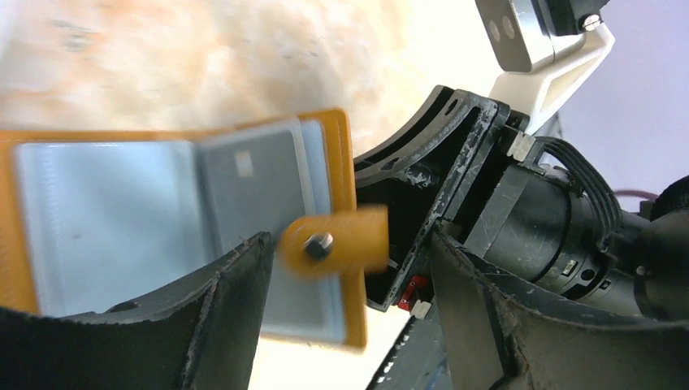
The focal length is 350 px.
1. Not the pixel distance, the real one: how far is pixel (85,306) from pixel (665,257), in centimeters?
approximately 22.2 cm
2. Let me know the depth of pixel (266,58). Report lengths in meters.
approximately 0.196 m
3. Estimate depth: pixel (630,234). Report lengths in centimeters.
approximately 15.0 cm
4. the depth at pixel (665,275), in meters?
approximately 0.131 m
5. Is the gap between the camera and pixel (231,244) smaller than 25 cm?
yes
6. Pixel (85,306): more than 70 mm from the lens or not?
yes
